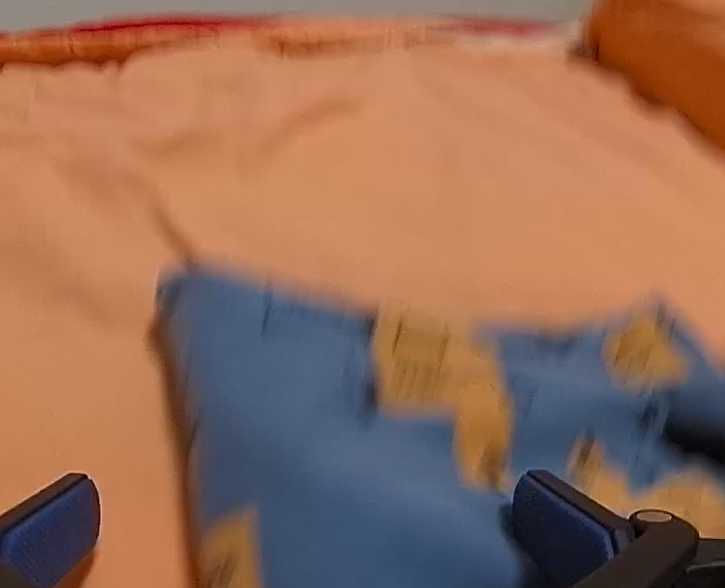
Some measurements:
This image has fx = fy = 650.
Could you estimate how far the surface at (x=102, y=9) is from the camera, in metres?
1.283 metres
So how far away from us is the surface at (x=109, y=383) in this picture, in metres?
0.201 metres
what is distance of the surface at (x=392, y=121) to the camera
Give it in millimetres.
434 millimetres
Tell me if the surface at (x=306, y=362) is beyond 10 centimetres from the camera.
yes
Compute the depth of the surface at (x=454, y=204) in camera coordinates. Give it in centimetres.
34.6 centimetres
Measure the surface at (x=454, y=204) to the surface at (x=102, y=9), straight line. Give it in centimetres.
127.9 centimetres
